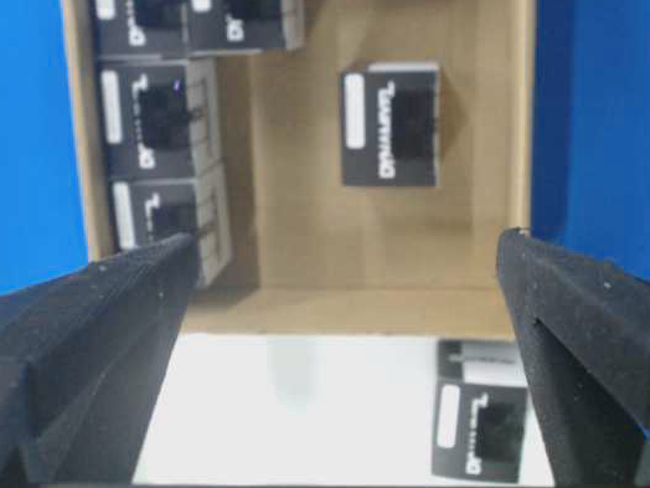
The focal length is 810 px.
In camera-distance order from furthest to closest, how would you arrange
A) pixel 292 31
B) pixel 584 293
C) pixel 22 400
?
pixel 292 31 → pixel 584 293 → pixel 22 400

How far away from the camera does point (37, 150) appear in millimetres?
475

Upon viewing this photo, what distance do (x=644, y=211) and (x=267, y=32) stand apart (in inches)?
8.79

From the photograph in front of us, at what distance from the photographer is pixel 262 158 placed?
458 mm

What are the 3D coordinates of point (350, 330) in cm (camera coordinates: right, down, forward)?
(1.3, 4.5, 41.6)

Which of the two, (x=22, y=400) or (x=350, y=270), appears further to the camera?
(x=350, y=270)

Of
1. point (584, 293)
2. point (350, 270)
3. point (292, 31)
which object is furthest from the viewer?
point (350, 270)

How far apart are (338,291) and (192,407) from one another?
0.402ft

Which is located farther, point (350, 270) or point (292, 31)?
point (350, 270)

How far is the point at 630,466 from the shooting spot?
0.116m

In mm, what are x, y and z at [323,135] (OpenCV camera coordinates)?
(-1, -60, 449)

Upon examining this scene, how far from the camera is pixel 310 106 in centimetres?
44.6

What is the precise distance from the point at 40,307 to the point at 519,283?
0.258 feet

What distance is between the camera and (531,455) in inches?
18.98

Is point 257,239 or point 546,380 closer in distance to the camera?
point 546,380

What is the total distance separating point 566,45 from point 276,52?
0.505 ft

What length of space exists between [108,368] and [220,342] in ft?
1.229

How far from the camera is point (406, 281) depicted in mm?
466

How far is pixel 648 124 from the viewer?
42.4 cm

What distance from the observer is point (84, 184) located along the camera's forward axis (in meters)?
0.400

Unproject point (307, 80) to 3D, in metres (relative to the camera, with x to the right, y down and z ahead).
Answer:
(-0.010, -0.090, 0.442)

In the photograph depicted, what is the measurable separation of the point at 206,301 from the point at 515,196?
18.4 cm

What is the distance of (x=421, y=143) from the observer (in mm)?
390
